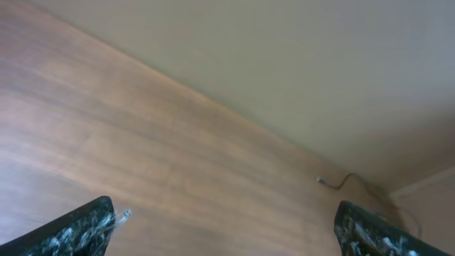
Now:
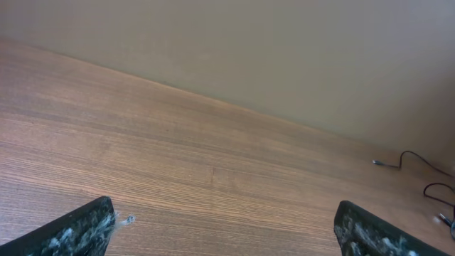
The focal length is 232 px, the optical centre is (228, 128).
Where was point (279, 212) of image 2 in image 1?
[212, 214]
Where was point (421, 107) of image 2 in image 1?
[377, 143]
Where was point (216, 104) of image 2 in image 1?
[197, 98]
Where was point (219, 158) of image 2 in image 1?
[180, 158]
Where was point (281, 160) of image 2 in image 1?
[234, 167]
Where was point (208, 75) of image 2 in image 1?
[196, 70]
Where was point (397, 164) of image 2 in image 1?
[337, 185]
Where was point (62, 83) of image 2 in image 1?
[57, 58]
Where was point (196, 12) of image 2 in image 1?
[195, 14]
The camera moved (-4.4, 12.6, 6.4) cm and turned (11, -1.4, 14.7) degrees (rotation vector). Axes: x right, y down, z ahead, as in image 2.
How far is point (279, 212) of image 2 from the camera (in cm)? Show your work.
Same point in image 1: (212, 214)
Lens distortion: small
Without the rotation = (212, 214) rotated by (-11, 1.4, -14.7) degrees = (247, 269)
Disparity in y = 269 - 212 = 57 px
Pixels from centre = 269 - 128 = 141 px
Depth = (focal length × move down - pixels from centre × move ahead) / disparity = (232 × 12.6 - 141 × 6.4) / 57 = (2923.2 - 902.4) / 57 = 2020.8 / 57 = 35.5 cm
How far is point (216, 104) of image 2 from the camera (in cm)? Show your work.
Same point in image 1: (197, 98)
Lens distortion: small
Without the rotation = (197, 98) rotated by (-11, 1.4, -14.7) degrees = (202, 150)
Disparity in y = 150 - 104 = 46 px
Pixels from centre = 150 - 128 = 22 px
Depth = (focal length × move down - pixels from centre × move ahead) / disparity = (232 × 12.6 - 22 × 6.4) / 46 = (2923.2 - 140.8) / 46 = 2782.4 / 46 = 60.5 cm
